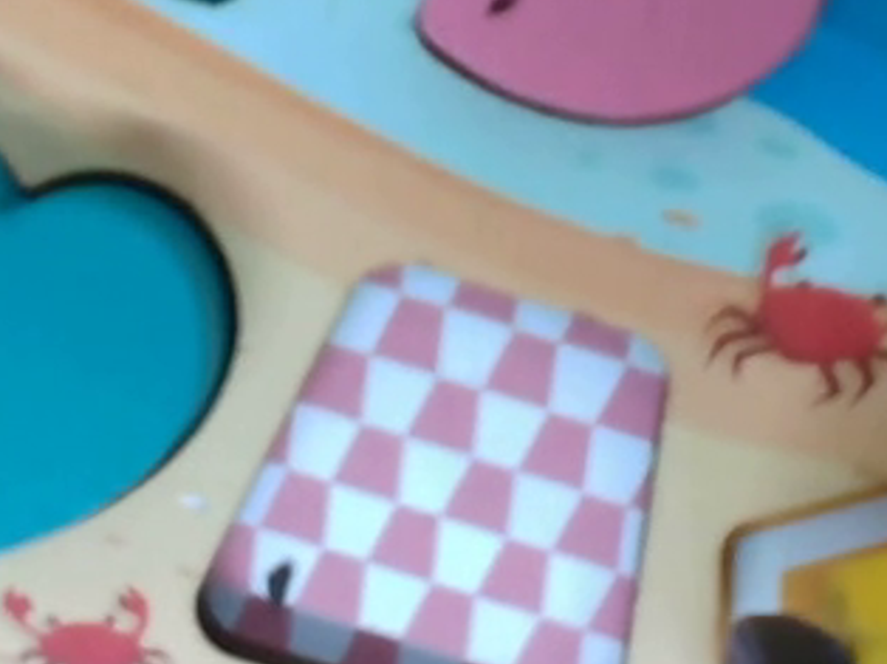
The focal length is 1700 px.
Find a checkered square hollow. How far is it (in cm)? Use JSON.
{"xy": [430, 549], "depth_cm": 13.0}
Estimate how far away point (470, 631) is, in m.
0.131
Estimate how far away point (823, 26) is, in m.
0.120
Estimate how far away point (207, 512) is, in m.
0.130
